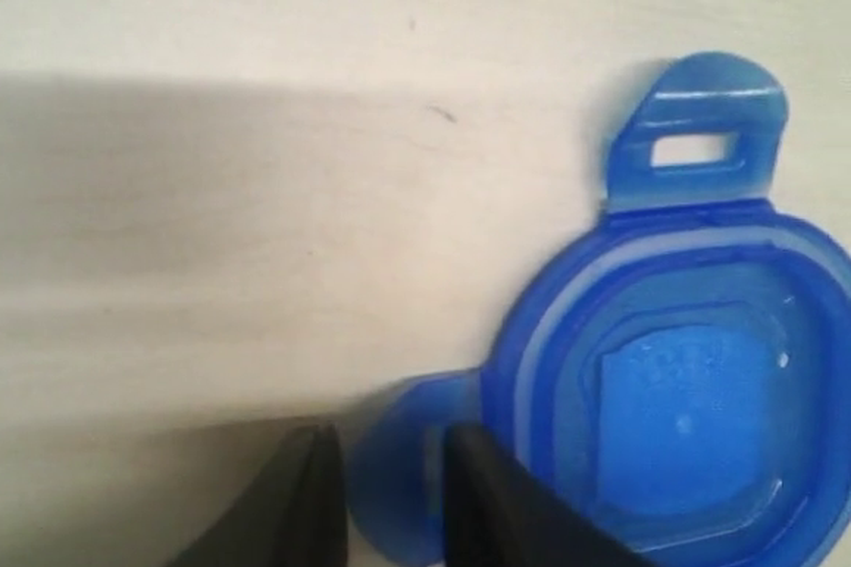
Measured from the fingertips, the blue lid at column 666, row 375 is 0.056 meters away.
